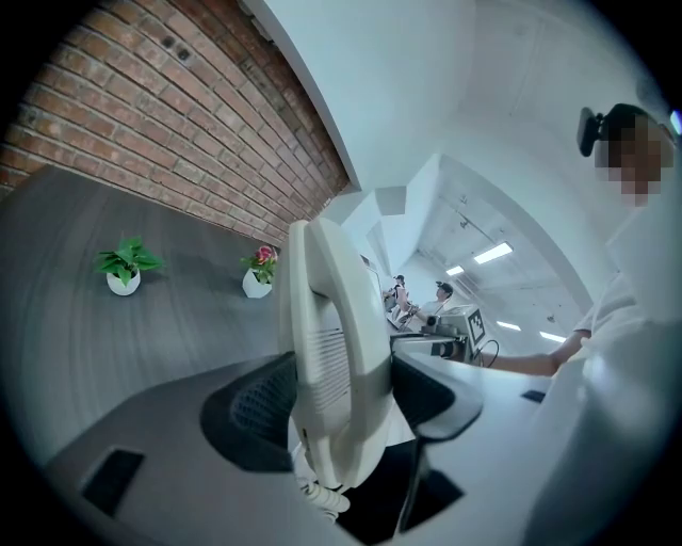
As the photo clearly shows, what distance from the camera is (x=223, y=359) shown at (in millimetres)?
231

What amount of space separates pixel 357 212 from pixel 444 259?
4.859 meters

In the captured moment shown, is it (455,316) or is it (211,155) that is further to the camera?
(211,155)

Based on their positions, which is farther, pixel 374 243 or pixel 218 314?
pixel 374 243

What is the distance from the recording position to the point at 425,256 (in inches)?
195.20

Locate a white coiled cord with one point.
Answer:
(320, 496)

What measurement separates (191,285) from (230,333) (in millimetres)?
149

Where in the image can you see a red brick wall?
[159, 117]

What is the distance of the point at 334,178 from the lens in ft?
3.069

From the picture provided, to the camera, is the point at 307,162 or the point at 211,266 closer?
the point at 211,266

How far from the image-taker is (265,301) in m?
0.476

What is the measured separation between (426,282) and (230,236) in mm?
5386

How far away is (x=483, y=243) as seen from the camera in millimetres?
2707

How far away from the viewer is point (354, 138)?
64.3 centimetres

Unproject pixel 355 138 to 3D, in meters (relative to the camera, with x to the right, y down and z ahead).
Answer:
(0.068, -0.657, 0.647)

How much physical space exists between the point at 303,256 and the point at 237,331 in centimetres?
32.3

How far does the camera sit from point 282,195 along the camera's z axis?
0.774m

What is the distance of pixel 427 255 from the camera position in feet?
16.160

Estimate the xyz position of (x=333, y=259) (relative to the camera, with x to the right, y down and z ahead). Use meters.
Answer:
(-0.005, -0.007, 0.090)
